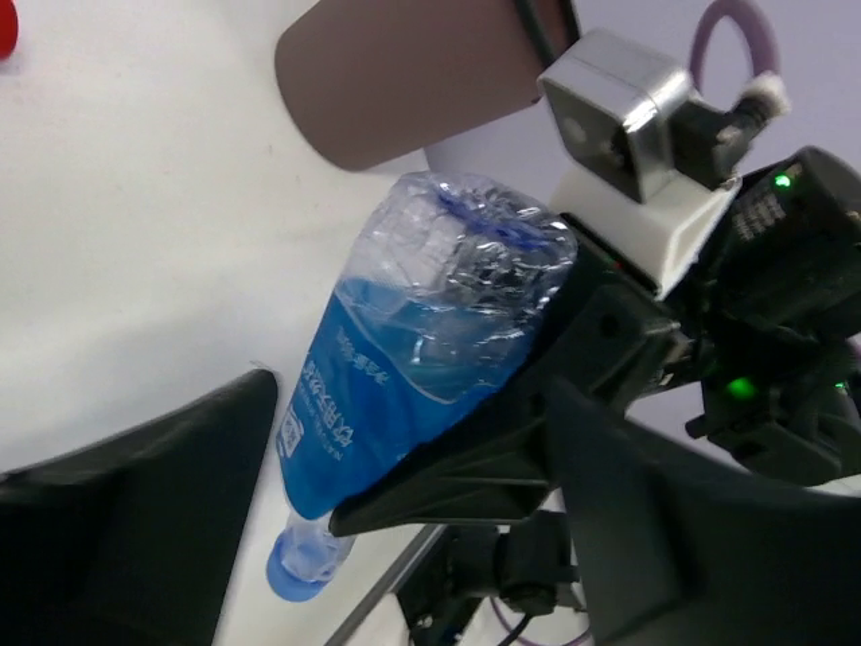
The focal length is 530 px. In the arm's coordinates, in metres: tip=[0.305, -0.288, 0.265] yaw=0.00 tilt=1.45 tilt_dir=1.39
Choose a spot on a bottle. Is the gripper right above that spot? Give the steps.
Bottle: pixel (306, 557)
Spot straight below the gripper: (24, 477)
Error right in the image ≈ 0.060 m
Error up in the image ≈ -0.039 m
Image right, in the arm's axes = (cos(yaw), sin(yaw)) = (cos(0.00), sin(0.00)) = (1.000, 0.000)
Image up, in the arm's axes = (-sin(yaw), cos(yaw)) = (0.000, 1.000)
Move = error right · image right + error up · image up = 0.060 · (1.000, 0.000) + (-0.039) · (0.000, 1.000) = (0.060, -0.039) m
New position = tip + move = (0.305, -0.288) + (0.060, -0.039) = (0.365, -0.327) m
Length of the move = √(0.060² + (-0.039)²) = 0.072 m
Lined up (within 0.02 m)? 0.072 ≥ 0.02, so no
